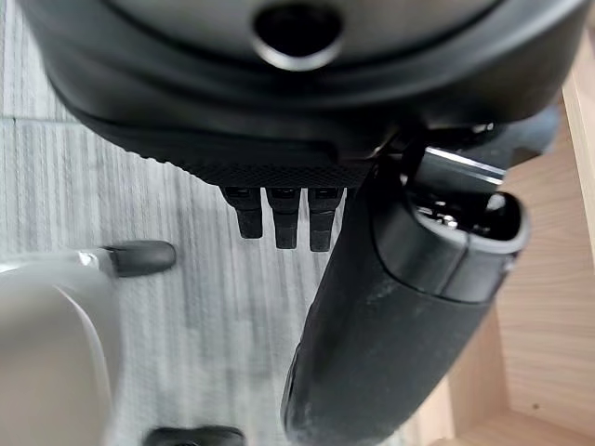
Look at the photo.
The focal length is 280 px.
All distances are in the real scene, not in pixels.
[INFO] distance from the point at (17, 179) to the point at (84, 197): 10 cm
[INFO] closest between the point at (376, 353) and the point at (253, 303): The point at (376, 353)
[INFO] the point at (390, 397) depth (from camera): 8 cm
